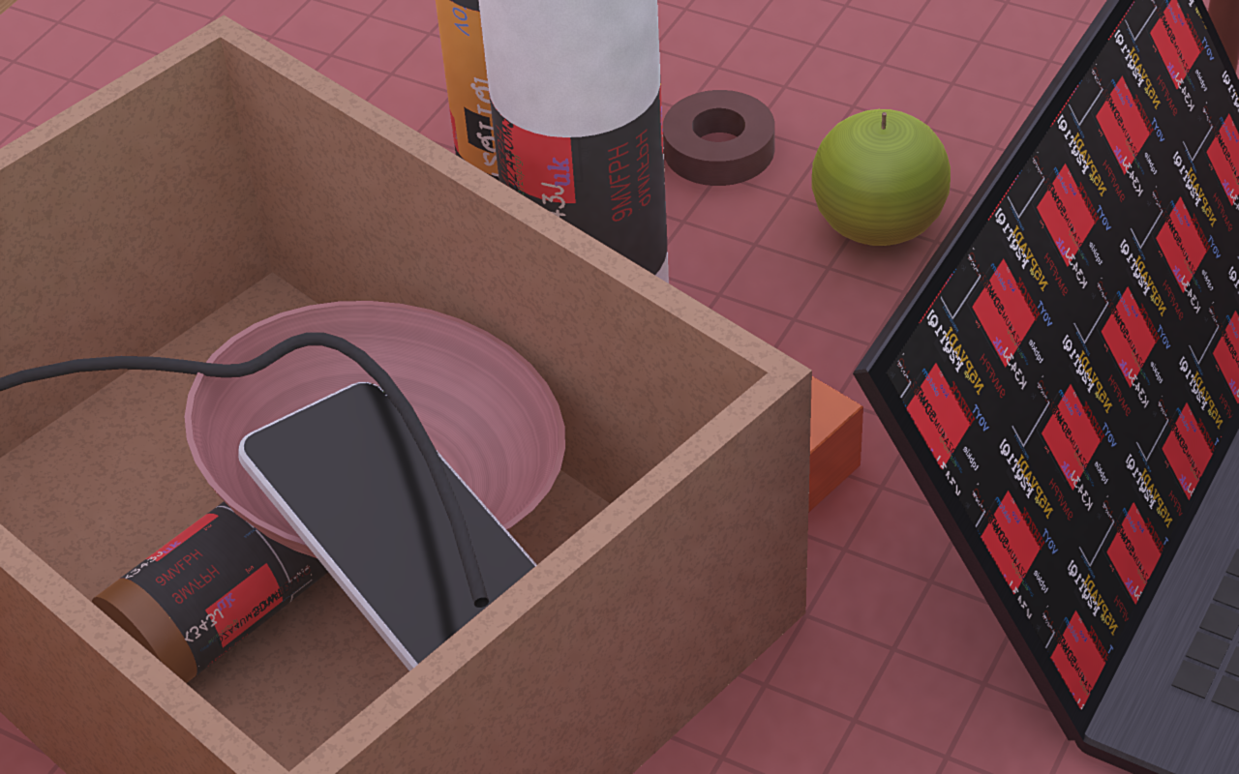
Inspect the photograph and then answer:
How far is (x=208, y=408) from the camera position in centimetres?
102.3

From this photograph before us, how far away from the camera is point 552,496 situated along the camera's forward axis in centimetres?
111.1

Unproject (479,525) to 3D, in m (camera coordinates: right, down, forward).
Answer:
(-0.062, 0.062, 0.963)

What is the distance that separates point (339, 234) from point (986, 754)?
43.5cm

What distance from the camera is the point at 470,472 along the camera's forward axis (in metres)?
1.057

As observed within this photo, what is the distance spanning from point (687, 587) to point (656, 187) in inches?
10.53

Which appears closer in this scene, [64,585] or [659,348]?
[64,585]

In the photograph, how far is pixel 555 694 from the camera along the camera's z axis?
900mm

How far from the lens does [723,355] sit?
95.1 centimetres

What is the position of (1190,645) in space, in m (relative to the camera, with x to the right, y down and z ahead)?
(0.268, 0.122, 1.015)

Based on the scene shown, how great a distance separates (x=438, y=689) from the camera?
2.714 feet

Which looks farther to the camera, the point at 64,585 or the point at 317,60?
the point at 317,60

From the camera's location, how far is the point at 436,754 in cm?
85.0

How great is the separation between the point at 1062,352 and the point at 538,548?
279 millimetres

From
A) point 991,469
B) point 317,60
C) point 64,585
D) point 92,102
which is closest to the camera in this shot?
point 64,585

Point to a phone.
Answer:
(380, 517)

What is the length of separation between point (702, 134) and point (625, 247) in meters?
0.198

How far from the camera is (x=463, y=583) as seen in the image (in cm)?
94.2
